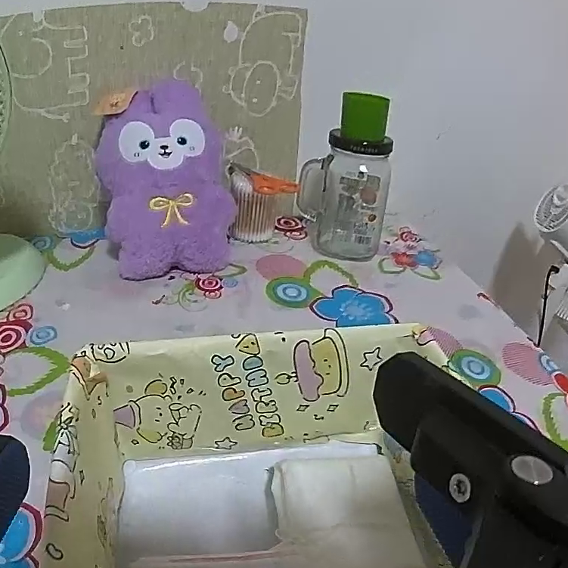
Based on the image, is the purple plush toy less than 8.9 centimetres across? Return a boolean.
false
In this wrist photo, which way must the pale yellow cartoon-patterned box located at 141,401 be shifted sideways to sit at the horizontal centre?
right
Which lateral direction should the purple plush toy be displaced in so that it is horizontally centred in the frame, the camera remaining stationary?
right
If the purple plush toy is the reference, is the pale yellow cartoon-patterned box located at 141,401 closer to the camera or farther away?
closer
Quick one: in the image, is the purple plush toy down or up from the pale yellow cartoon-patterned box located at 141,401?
up
